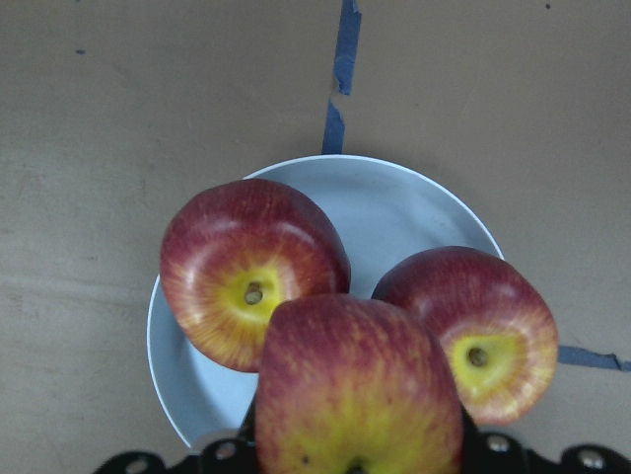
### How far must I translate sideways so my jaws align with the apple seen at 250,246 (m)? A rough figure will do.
left: 0.04

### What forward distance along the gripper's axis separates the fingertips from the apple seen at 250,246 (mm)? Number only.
11

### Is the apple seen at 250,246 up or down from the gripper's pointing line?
up

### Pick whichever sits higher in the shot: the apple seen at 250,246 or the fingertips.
the apple seen at 250,246

